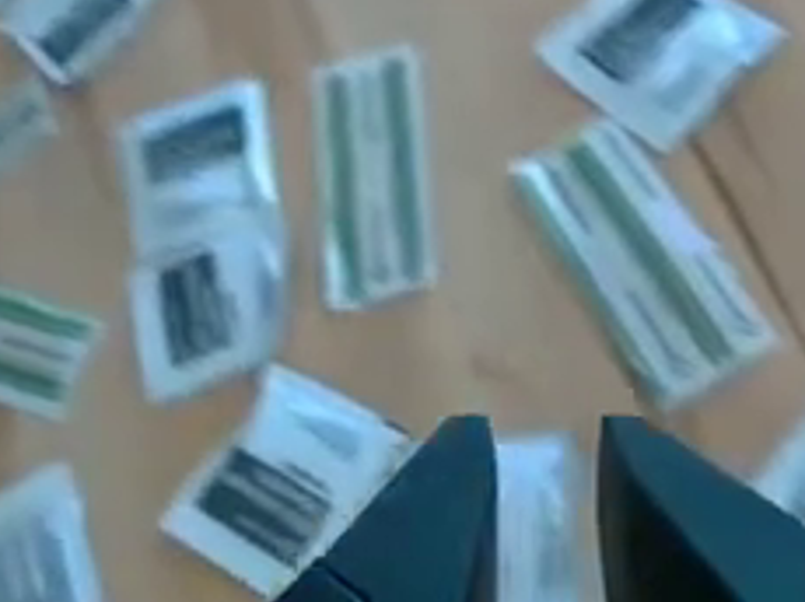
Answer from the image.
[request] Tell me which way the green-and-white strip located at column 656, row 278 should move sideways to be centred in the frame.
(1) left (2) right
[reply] 1
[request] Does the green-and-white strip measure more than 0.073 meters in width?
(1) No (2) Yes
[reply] 1
